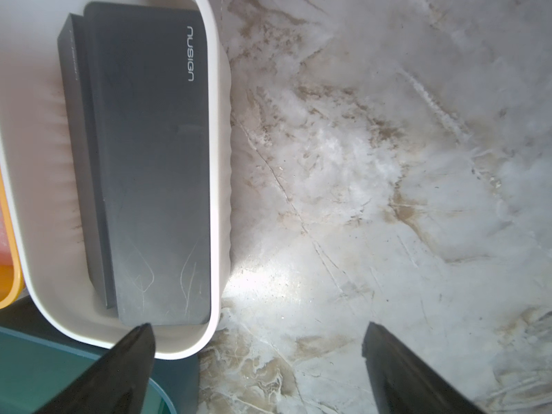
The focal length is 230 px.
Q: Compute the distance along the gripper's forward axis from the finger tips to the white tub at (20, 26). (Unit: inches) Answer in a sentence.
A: In the gripper's forward direction, the gap from the tips to the white tub at (20, 26) measures 5.0 in.
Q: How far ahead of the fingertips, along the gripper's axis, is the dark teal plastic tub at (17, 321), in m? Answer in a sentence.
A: In the pointing direction, the distance still to close between the jaws and the dark teal plastic tub at (17, 321) is 0.080 m.
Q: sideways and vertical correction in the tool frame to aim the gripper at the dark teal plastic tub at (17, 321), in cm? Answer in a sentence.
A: The in-plane displacement from the gripper axis to the dark teal plastic tub at (17, 321) amounts to 22.1 cm left and 9.3 cm down.
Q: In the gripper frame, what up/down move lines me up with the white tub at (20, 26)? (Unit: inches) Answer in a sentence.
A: The up/down offset of the white tub at (20, 26) from the tool axis, in gripper coordinates, is 4.7 in up.
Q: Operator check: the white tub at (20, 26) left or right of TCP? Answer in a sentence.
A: With respect to the fingers, the white tub at (20, 26) is located on the left.
